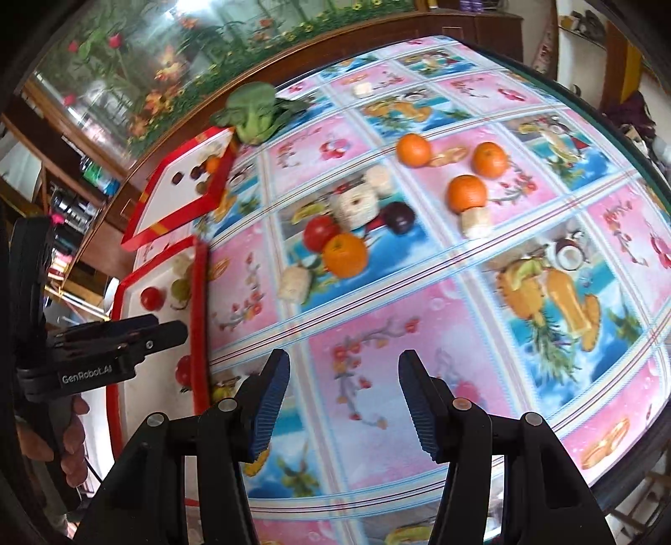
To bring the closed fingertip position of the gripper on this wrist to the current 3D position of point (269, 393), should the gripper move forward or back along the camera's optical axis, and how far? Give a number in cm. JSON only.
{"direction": "back", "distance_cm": 4.2}

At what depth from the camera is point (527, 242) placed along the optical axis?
170 millimetres

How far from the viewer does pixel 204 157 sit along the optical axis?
40.0 centimetres

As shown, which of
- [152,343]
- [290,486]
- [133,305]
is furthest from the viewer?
[133,305]

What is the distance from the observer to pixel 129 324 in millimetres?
166

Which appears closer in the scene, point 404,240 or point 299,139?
point 404,240

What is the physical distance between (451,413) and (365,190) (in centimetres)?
17.6

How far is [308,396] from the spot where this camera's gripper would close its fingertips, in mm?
78

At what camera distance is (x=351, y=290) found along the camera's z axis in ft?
0.68

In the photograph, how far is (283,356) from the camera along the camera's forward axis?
11.1cm

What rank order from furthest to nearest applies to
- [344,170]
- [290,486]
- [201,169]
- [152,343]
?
[201,169] > [344,170] > [290,486] > [152,343]

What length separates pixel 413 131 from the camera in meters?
0.26

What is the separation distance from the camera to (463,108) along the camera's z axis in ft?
0.83

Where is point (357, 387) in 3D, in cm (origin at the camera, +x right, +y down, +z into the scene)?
(1.1, 7.1, 17.6)

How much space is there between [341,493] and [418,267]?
18.4 centimetres

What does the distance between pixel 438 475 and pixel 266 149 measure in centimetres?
44.1

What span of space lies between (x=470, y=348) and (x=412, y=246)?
9.4 cm

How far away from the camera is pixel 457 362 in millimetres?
159

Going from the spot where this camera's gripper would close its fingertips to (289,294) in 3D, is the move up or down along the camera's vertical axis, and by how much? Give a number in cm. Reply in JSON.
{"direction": "up", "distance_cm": 3.2}

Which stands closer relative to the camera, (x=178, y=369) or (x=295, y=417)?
(x=295, y=417)

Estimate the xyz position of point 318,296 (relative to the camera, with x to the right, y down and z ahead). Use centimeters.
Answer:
(-2.0, 0.7, 21.6)

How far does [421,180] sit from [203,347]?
0.27m

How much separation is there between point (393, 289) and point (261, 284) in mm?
126

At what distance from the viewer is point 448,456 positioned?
0.06 metres

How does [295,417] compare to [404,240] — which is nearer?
[295,417]

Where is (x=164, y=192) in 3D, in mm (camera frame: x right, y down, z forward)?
(-377, -203, 425)

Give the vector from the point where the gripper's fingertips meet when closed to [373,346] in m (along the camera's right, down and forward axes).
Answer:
(0.022, 0.006, 0.056)
